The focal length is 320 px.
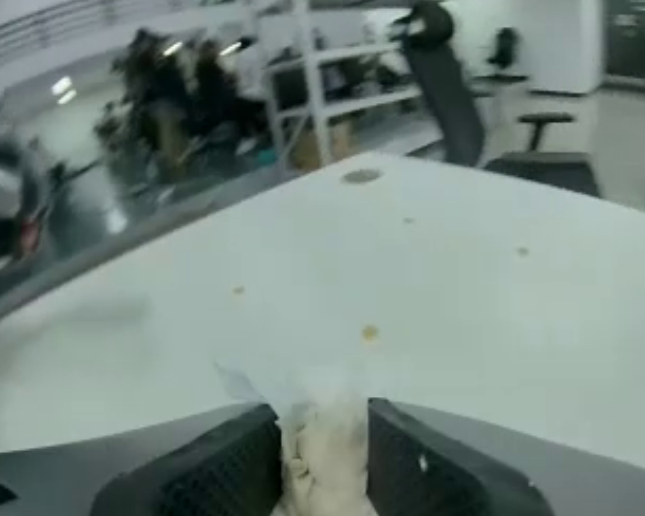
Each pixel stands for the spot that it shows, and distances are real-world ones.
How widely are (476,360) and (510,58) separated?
271.75 inches

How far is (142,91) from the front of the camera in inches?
105.68

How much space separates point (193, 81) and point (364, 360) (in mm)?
3597

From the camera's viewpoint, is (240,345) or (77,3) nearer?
(240,345)

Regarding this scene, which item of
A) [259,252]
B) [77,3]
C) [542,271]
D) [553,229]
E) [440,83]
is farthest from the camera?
[77,3]

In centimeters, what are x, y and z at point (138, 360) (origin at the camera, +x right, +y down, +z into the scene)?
(-13.6, 7.6, 21.3)

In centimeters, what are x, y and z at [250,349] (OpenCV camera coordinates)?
(-4.7, 6.1, 20.4)

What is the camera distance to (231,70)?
3.00 metres

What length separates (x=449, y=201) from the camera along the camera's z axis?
1.053 ft

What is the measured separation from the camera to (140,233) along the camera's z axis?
206.0 centimetres

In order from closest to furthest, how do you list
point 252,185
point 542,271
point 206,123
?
point 542,271 → point 252,185 → point 206,123

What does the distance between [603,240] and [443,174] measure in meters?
0.21

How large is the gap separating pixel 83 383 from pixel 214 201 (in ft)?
7.62

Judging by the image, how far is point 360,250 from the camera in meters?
0.28

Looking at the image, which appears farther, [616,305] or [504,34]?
[504,34]

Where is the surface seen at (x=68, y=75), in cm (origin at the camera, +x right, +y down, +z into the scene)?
(-460.3, -327.7, 438.9)

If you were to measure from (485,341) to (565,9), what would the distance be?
6.84m

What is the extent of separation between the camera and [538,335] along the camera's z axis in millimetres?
163

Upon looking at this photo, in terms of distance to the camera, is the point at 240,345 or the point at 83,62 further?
the point at 83,62

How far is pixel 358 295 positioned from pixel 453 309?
6.7 centimetres

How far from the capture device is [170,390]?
0.608 feet

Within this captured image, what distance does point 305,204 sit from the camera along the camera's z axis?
39.1 cm

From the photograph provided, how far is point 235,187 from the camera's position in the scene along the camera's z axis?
246.3 centimetres
